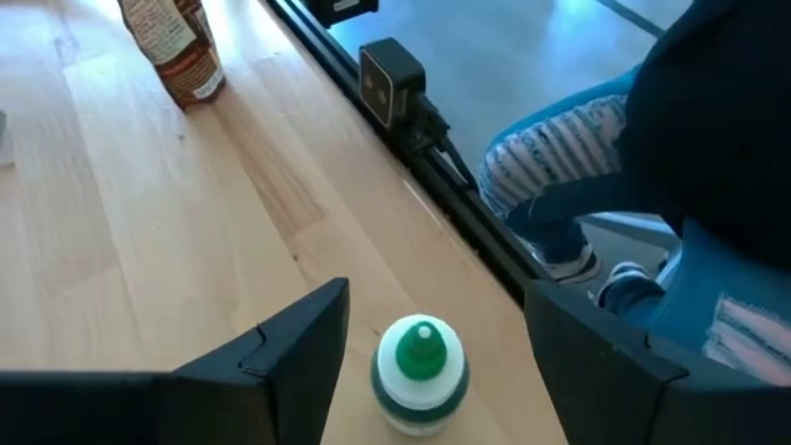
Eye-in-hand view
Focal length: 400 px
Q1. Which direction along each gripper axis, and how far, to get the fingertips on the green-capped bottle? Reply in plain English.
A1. Shift 5 millimeters to the left, 22 millimeters down and 0 millimeters back.

